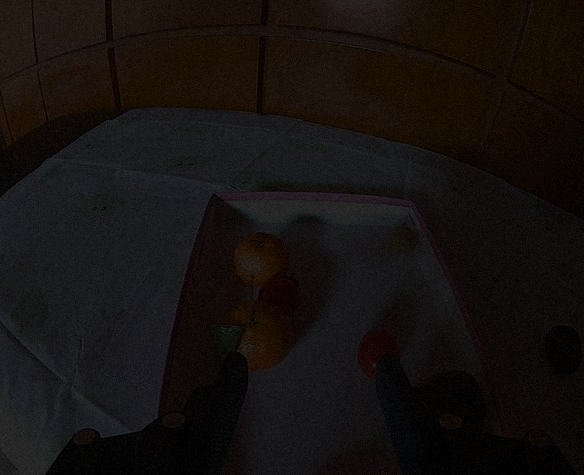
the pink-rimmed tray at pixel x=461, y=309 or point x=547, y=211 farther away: point x=547, y=211
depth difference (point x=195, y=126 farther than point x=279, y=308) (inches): 11
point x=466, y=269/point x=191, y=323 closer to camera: point x=191, y=323
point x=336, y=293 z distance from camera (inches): 9
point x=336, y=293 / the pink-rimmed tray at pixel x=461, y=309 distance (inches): 4
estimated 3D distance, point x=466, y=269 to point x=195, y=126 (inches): 17
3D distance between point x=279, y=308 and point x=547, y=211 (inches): 18
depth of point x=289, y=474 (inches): 5
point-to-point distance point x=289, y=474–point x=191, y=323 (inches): 4
